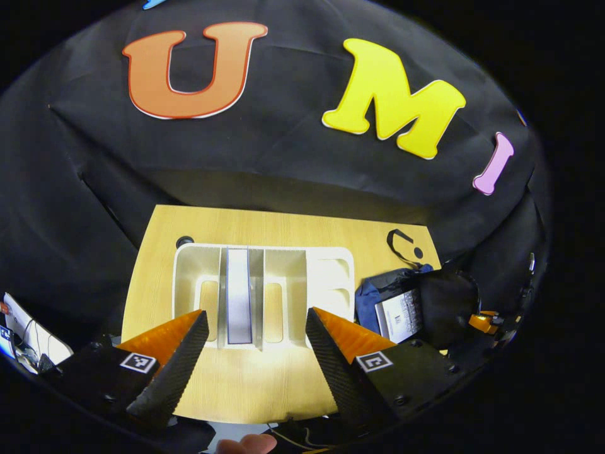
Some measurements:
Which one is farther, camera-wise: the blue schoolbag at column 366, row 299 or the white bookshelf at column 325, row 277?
the blue schoolbag
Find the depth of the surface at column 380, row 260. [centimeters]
65.4 cm
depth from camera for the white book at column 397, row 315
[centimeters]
49.9 cm
